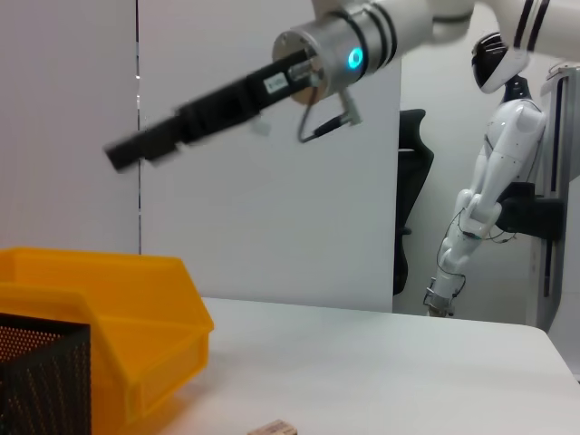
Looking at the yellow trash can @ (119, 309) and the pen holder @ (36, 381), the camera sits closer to the pen holder.
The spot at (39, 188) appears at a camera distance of 26.0 inches.
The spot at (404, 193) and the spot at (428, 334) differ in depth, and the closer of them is the spot at (428, 334).
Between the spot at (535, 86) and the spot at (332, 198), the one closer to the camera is the spot at (332, 198).
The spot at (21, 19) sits 24.3 inches from the camera.
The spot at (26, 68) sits 24.8 inches from the camera.
